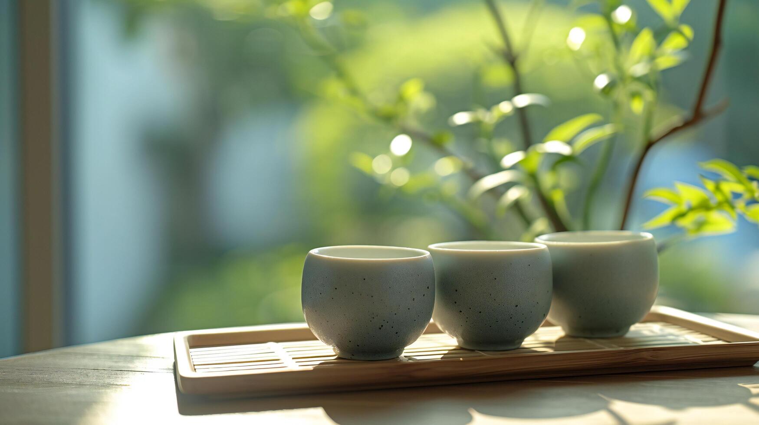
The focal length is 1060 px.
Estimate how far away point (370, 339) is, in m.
0.587
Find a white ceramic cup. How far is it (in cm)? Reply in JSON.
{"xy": [602, 281], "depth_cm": 64.5}
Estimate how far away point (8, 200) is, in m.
1.108
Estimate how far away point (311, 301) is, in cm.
59.3
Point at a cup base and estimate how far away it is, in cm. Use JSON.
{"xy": [367, 354], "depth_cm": 59.4}
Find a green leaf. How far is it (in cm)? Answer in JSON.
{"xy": [571, 127], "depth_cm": 74.7}
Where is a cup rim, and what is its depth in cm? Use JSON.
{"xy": [408, 250], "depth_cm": 62.2}
